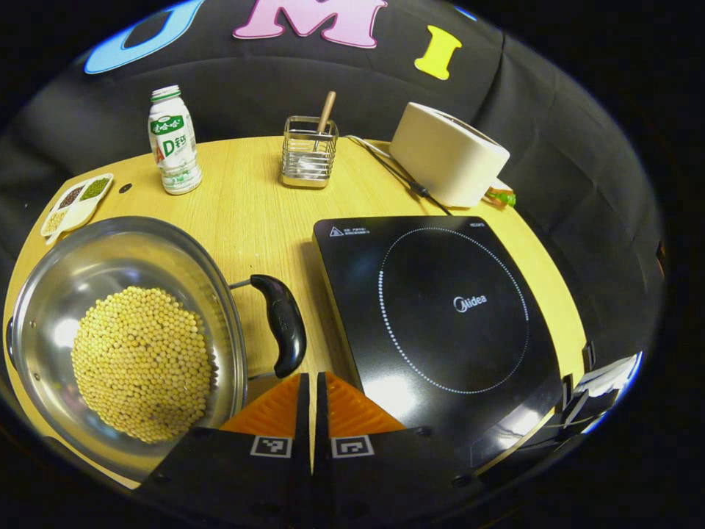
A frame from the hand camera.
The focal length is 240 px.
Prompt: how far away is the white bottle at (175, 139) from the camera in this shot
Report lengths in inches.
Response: ~7.8 inches

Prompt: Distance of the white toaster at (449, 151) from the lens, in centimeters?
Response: ~31.0 centimeters

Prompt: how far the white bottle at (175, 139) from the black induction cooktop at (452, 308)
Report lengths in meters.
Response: ~0.390 meters

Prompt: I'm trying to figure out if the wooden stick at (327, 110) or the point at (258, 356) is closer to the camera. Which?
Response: The point at (258, 356)

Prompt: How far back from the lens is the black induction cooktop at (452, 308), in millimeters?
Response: ~196 millimeters

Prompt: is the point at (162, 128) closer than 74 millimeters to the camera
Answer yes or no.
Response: No

